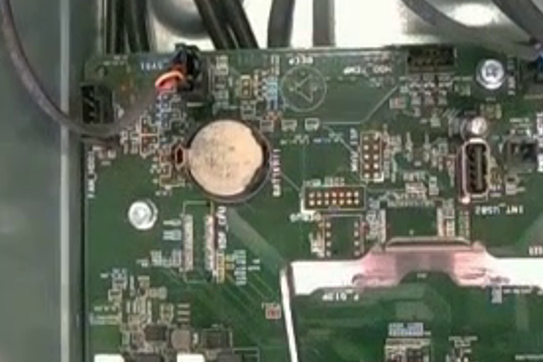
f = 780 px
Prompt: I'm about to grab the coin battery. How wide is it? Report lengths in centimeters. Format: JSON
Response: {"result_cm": 2.3}

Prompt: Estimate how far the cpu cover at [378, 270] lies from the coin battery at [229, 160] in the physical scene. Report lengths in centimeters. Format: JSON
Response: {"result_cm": 4.8}

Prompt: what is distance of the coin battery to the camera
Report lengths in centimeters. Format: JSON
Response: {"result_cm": 20.4}

